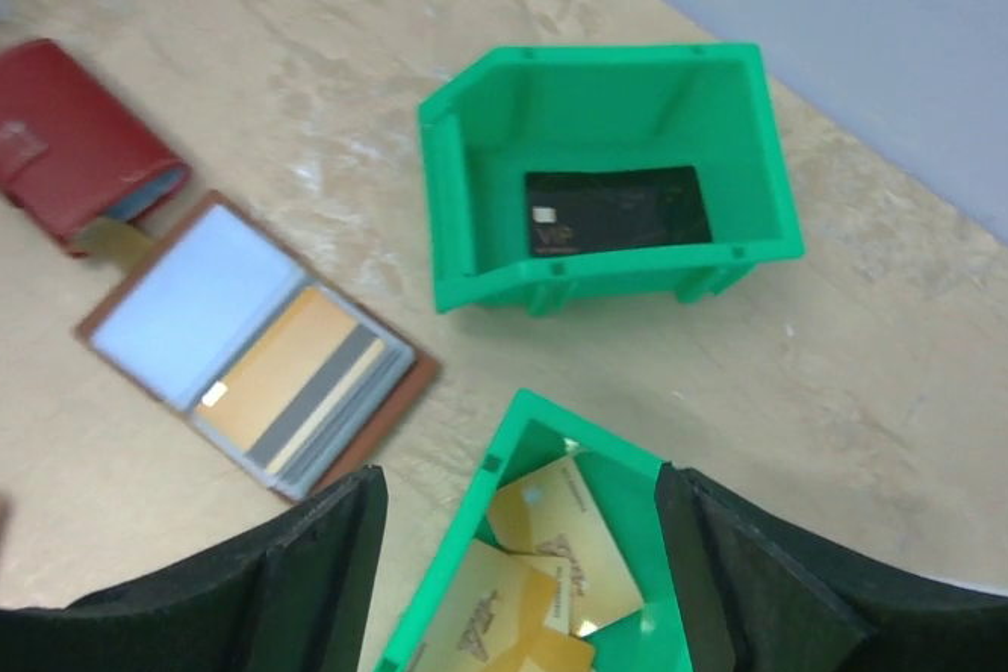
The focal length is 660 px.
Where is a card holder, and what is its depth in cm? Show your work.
Location: (50, 136)
Endpoints: (3, 193), (103, 88)
Size in pixels = √((103 - 3)² + (193 - 88)²) = 145 px
Actual size ≈ 7.5 cm
Distance from the camera = focal length × actual size / size in pixels = 660 × 7.5 / 145 = 34.1 cm
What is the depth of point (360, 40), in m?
0.401
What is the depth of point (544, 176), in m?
0.390
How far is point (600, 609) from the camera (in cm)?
33.5
